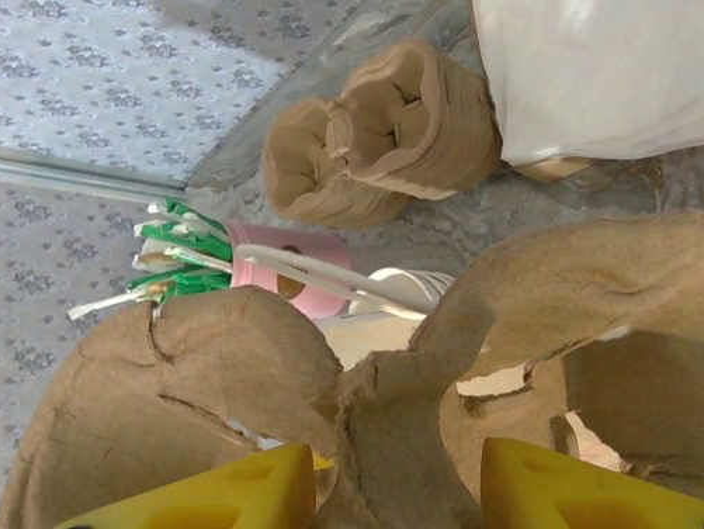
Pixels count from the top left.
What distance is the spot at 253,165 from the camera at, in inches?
The distance between the lens and the spot at 253,165 is 32.9 inches.
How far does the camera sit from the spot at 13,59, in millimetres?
The distance between the lens and the spot at 13,59 is 695 millimetres.
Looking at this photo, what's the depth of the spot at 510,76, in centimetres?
Along the camera's viewing axis, the spot at 510,76 is 44.9 centimetres out.
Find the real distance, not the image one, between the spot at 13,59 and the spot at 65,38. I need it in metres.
The distance of the spot at 13,59 from the spot at 65,38 is about 0.075 metres.
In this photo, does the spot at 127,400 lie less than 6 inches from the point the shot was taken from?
yes
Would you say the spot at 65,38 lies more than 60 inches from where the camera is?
no
